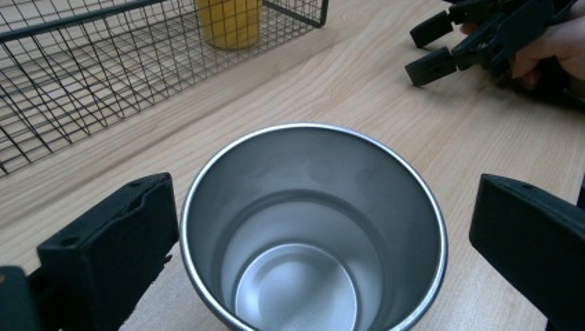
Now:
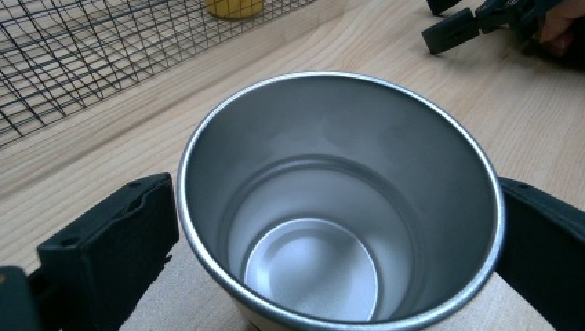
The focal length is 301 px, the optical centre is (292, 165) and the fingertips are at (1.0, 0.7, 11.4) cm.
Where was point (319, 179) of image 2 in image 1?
[303, 210]
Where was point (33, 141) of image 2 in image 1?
[41, 167]
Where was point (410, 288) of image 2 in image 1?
[381, 308]
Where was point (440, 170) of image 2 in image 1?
[405, 209]
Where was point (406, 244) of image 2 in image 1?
[380, 271]
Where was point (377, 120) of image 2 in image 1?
[351, 164]
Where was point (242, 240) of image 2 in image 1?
[233, 265]
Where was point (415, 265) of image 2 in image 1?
[386, 289]
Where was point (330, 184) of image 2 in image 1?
[313, 214]
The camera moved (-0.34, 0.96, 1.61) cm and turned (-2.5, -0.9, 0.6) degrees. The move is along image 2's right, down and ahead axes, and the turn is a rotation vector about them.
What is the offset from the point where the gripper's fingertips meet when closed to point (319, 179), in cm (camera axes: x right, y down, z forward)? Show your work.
Match in image 1: (303, 210)
Lens distortion: small
With the camera's turn undone = (303, 210) rotated by (2.5, 0.9, -0.6) degrees = (308, 197)
Parallax in y = 197 - 179 = 18 px
Pixels from centre = 197 - 165 = 32 px
Depth = (focal length × move down - pixels from centre × move ahead) / parallax = (301 × 0.96 - 32 × 1.61) / 18 = (288.96 - 51.52) / 18 = 237.44 / 18 = 13.2 cm
Right of the camera = (x - centre x) × depth / focal length = (319 - 292) × 13.2 / 301 = 1.2 cm
Down from the camera = (y - centre y) × depth / focal length = (179 - 165) × 13.2 / 301 = 0.6 cm
Offset = (right, down, depth) - fingertips = (1.2, 0.6, 13.2) - (1.0, 0.7, 11.4) = (0.2, -0.1, 1.8) cm
Between the fingers? no
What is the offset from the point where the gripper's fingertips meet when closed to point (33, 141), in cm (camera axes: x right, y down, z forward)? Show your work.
Match in image 1: (41, 167)
Lens distortion: small
With the camera's turn undone = (41, 167) rotated by (2.5, 0.9, -0.6) degrees = (49, 156)
Parallax in x = 49 - 33 = 16 px
Pixels from centre = 49 - 292 = -243 px
Depth = (focal length × move right - pixels from centre × move ahead) / parallax = (301 × (-0.34) - (-243) × 1.61) / 16 = (-102.34 - (-391.23)) / 16 = 288.89 / 16 = 18.1 cm
Right of the camera ≈ -15.8 cm
Down from the camera ≈ -1.5 cm
Offset = (right, down, depth) - fingertips = (-15.8, -1.5, 18.1) - (1.0, 0.7, 11.4) = (-16.8, -2.2, 6.7) cm
Between the fingers? no
